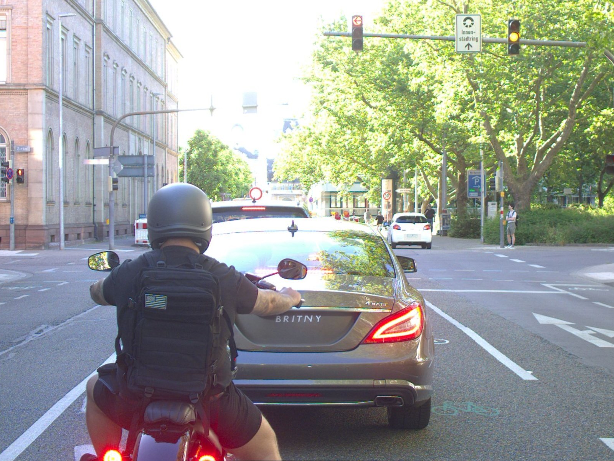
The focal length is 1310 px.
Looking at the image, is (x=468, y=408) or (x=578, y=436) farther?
(x=468, y=408)

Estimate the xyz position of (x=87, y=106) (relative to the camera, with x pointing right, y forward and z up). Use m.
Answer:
(-9.24, 55.21, 5.15)

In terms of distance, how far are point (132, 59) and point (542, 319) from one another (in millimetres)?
51934

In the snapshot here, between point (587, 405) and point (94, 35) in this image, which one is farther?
point (94, 35)

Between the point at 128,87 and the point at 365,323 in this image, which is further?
the point at 128,87

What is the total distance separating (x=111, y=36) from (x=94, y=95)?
4203 mm

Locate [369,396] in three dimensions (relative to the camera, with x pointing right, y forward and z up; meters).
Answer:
(0.37, 7.92, -0.99)

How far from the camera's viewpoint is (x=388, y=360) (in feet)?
26.2

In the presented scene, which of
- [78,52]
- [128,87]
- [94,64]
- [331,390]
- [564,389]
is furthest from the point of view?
[128,87]

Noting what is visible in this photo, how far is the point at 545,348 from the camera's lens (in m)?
14.6

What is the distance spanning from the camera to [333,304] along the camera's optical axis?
7.95 metres

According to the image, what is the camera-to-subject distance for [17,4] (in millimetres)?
48253

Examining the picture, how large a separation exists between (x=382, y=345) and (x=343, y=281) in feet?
1.51

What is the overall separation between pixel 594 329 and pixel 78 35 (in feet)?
130

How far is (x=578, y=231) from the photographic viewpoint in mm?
53121

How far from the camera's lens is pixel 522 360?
13363mm

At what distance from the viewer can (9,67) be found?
54.1 meters

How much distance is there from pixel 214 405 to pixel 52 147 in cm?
4444

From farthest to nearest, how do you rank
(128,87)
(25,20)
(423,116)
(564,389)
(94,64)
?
(423,116), (128,87), (94,64), (25,20), (564,389)

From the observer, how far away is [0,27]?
48.3 m

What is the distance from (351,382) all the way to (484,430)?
1680 mm

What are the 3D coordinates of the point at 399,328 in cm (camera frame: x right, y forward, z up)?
(57, 804, -59)

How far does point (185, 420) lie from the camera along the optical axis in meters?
4.72
